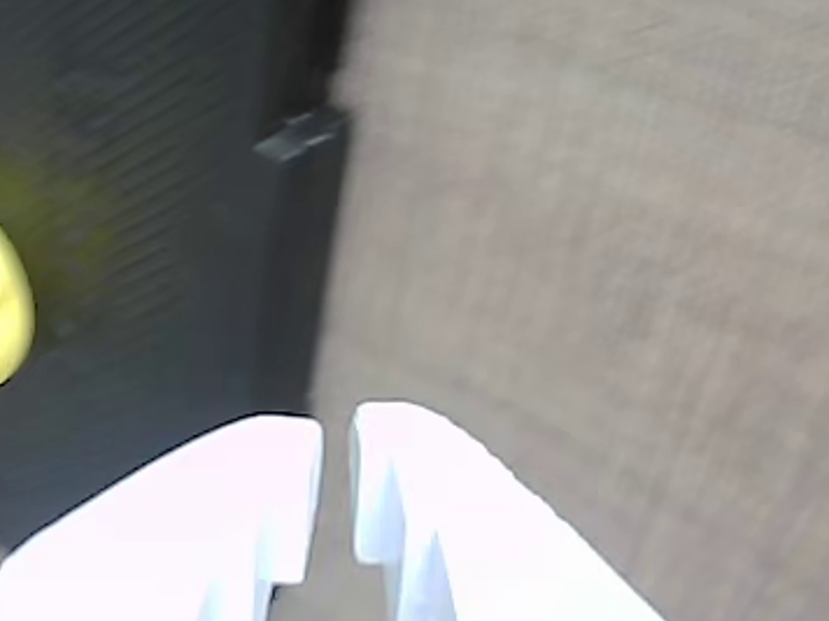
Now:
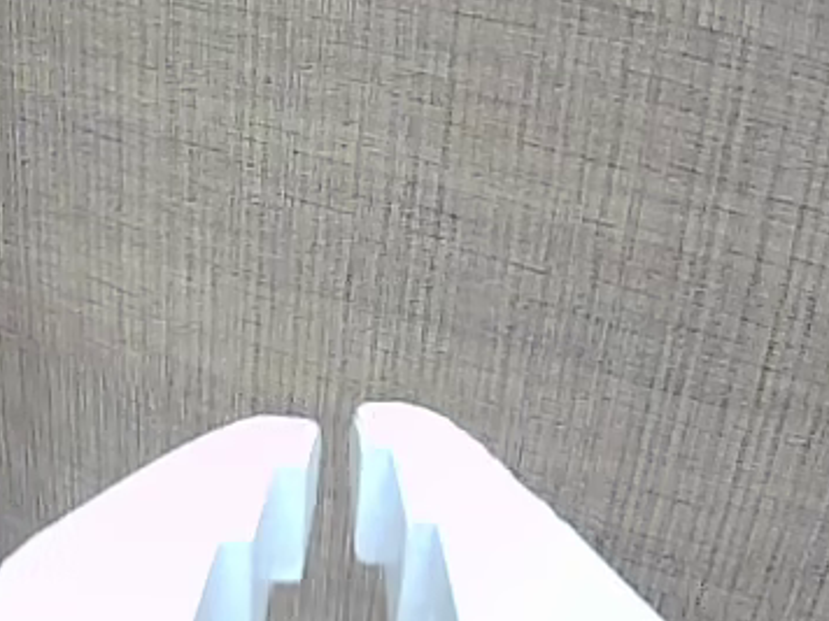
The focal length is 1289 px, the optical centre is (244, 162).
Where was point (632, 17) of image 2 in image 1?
out of view
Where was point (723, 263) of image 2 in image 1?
out of view
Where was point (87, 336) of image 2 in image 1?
[504, 162]
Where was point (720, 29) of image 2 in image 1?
out of view
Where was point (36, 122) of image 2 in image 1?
out of view
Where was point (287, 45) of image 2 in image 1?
out of view
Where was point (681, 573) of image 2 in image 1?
out of view
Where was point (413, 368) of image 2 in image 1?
out of view
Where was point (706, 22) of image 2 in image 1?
out of view
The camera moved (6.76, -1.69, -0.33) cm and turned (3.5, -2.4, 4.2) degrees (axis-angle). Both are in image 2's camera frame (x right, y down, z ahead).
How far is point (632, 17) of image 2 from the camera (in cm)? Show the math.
Match in image 1: out of view, so can't triangulate
Depth by eye ≈ 13.1 cm
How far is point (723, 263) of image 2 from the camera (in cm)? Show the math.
Match in image 1: out of view, so can't triangulate
Depth by eye ≈ 13.5 cm
